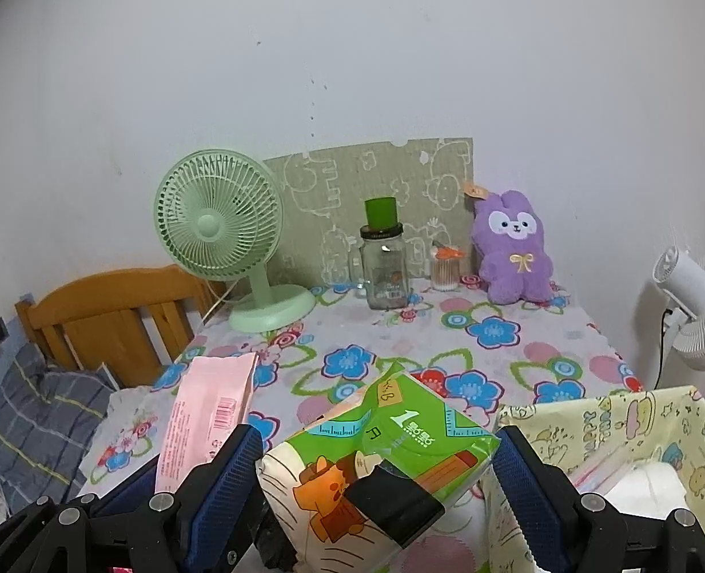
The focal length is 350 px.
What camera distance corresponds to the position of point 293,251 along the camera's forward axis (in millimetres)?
736

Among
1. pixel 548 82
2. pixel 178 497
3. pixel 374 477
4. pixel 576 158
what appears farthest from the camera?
pixel 576 158

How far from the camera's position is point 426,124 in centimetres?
60.7

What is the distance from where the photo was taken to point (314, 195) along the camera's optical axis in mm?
686

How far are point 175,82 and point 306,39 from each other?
29.5 cm

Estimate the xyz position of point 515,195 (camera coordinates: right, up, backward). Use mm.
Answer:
(305, 183, -609)

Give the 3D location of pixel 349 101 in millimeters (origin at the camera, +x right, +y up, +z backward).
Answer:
(-12, 354, -605)

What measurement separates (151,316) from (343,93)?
0.701 metres

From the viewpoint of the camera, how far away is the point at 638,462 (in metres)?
0.206

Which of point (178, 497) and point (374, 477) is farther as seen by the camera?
point (374, 477)

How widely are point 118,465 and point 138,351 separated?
0.612 metres

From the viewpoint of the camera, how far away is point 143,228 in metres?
0.743

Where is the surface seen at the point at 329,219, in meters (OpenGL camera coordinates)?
(-0.048, 0.136, -0.702)

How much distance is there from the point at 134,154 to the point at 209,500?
2.811 feet

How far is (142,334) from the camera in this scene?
2.771 ft

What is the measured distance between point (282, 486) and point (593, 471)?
8.88 inches

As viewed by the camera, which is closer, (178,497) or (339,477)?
(178,497)

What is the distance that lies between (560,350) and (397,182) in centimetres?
42.3

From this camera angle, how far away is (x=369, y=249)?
0.572m

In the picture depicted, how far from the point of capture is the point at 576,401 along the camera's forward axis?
0.207 m

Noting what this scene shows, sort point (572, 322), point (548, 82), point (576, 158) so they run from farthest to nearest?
point (576, 158) > point (548, 82) > point (572, 322)

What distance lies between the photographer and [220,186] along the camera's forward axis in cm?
46.7
